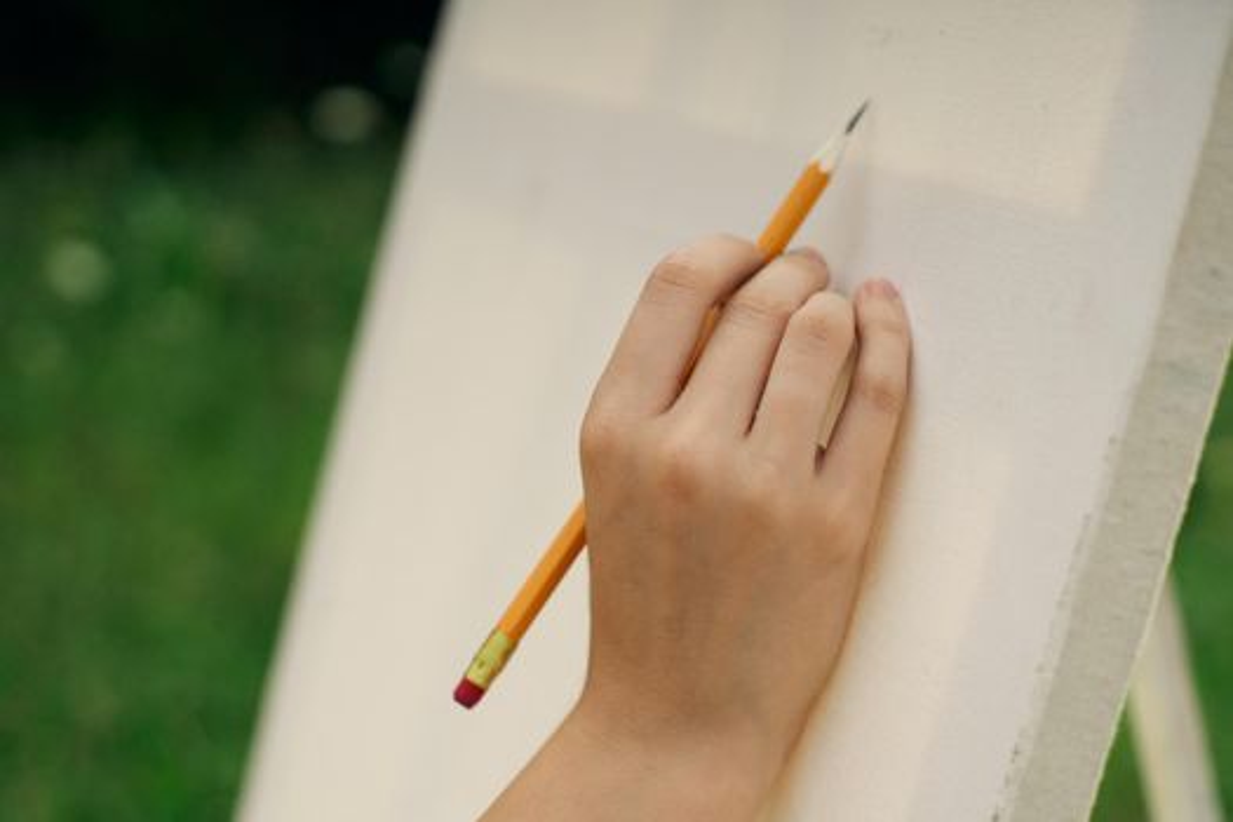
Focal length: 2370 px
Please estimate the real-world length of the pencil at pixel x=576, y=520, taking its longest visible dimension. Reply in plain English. Somewhere around 175 millimeters.
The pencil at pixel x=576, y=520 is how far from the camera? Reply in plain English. I'd say 569 millimeters.
